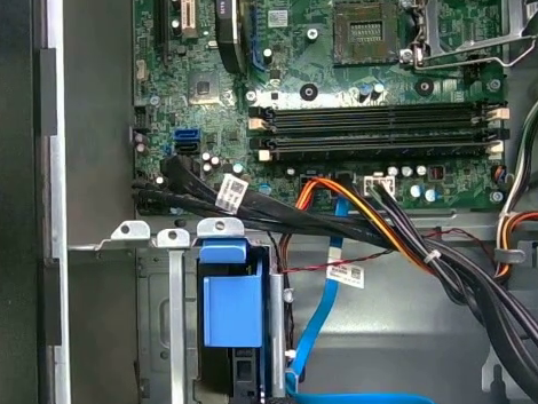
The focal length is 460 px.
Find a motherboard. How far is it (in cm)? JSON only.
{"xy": [283, 74], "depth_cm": 30.6}
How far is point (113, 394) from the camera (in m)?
0.264
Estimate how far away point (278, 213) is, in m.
0.244
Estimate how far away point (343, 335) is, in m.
0.320
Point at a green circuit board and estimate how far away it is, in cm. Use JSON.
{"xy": [291, 8], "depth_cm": 30.5}
